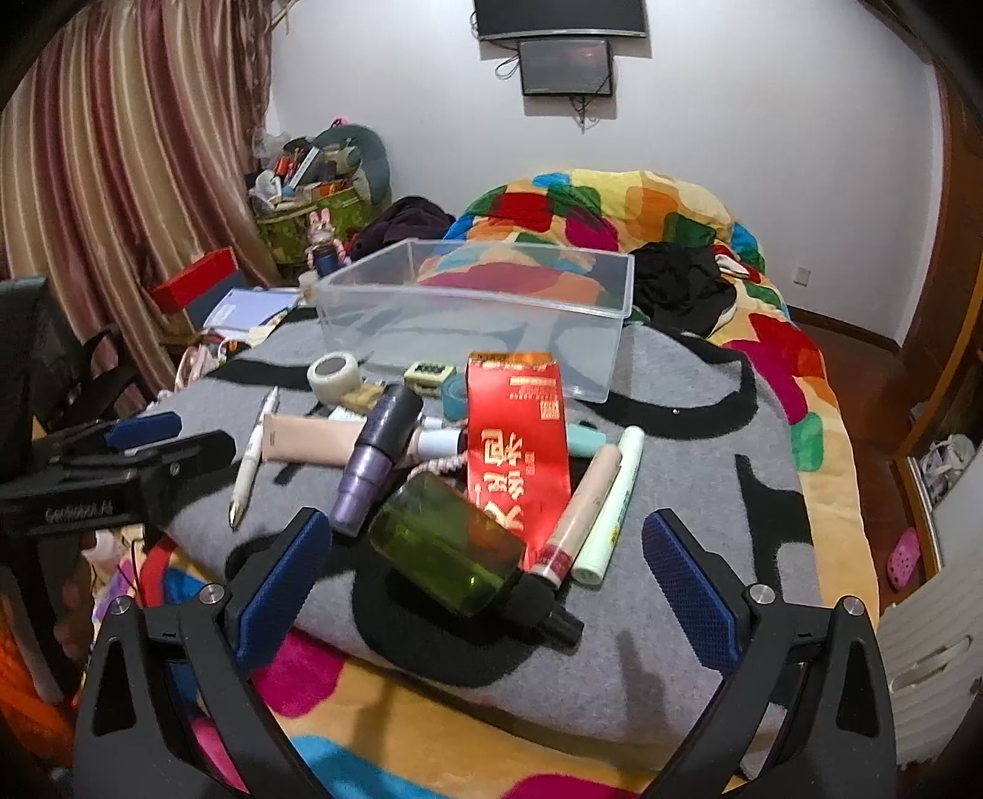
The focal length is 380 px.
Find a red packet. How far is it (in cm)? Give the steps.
Position in the image: (516, 425)
Opposite edges: (467, 461), (567, 459)
Span in the image = √((567 − 467)² + (461 − 459)²) = 100 px
True span ≈ 5.3 cm
Depth = focal length × true span ÷ span in the image = 380 × 5.3 ÷ 100 = 20.1 cm
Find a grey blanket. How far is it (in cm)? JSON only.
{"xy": [718, 464], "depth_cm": 21.0}
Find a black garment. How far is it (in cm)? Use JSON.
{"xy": [681, 289], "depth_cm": 64.2}
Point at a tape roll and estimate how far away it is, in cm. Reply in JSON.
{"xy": [332, 375], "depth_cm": 25.4}
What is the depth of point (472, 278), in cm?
40.4
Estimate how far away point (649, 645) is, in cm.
12.9
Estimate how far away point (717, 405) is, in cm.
25.4
